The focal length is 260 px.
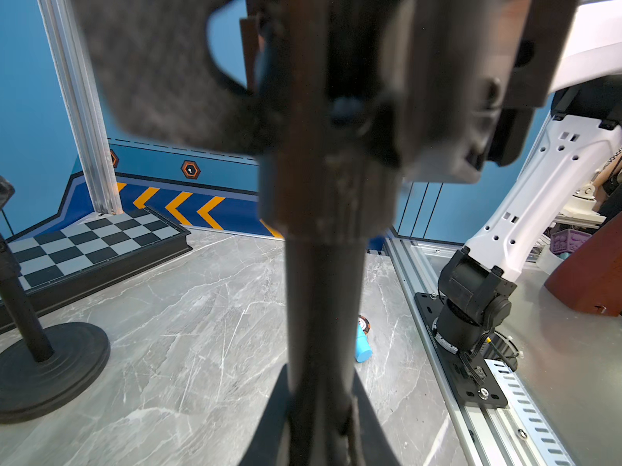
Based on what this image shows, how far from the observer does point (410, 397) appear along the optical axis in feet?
1.15

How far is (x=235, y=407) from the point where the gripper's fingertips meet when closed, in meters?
0.28

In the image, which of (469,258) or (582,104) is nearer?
(582,104)

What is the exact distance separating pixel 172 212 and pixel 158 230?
0.19 metres

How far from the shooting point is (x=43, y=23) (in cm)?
49.4

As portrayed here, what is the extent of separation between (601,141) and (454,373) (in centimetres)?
31.7

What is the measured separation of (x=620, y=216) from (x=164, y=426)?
0.83 metres

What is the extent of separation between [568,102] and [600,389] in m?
0.41

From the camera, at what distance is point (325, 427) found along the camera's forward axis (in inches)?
2.61

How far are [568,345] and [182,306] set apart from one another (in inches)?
26.76

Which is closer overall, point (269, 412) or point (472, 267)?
point (269, 412)

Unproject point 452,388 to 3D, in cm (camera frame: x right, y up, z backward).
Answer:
(19.8, -20.2, -36.1)

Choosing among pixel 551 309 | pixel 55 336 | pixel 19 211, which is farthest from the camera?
pixel 551 309

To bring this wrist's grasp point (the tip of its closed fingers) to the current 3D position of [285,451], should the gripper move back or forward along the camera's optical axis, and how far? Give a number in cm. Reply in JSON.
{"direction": "back", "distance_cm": 3.8}

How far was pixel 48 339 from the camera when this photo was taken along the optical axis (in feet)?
1.04

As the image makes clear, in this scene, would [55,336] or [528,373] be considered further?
[528,373]

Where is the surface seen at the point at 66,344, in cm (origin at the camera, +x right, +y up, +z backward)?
(-30.1, -12.8, -33.5)

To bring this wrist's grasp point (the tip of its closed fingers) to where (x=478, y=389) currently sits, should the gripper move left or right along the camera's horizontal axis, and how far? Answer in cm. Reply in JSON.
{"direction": "right", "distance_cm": 23.0}

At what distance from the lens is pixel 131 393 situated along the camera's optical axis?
31.6 centimetres

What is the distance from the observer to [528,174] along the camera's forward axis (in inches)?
12.42

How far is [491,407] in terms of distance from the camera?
34.5 cm

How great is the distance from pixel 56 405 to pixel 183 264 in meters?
0.26

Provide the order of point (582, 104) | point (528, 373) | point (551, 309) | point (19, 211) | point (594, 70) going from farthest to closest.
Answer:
1. point (551, 309)
2. point (19, 211)
3. point (528, 373)
4. point (582, 104)
5. point (594, 70)

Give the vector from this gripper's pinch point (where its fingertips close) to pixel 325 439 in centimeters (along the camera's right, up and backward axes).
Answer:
(0.0, 0.0, 2.9)

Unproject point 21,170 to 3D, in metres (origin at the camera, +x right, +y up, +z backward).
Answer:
(-0.539, 0.110, -0.503)

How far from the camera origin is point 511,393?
36.8 cm

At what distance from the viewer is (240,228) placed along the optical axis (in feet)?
2.35
